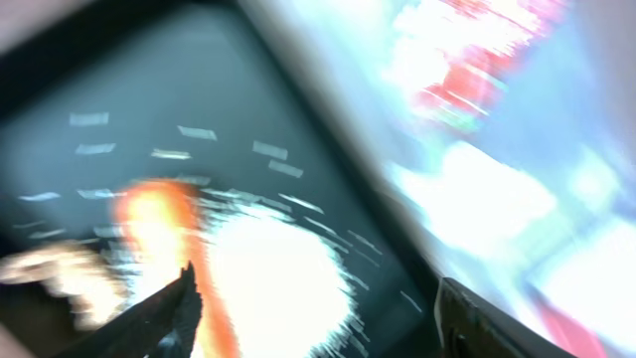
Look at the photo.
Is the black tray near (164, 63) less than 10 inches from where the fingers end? Yes
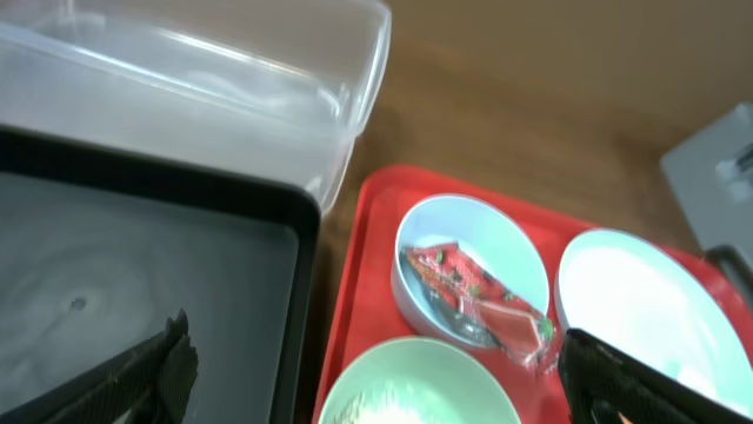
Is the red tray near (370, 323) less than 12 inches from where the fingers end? Yes
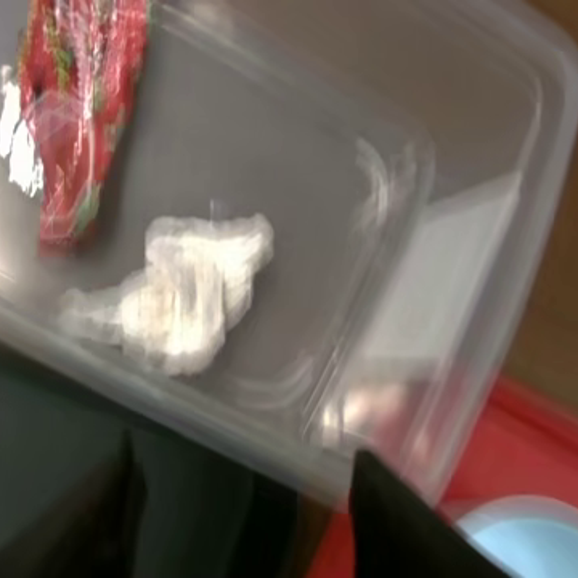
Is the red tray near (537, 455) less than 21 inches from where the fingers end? Yes
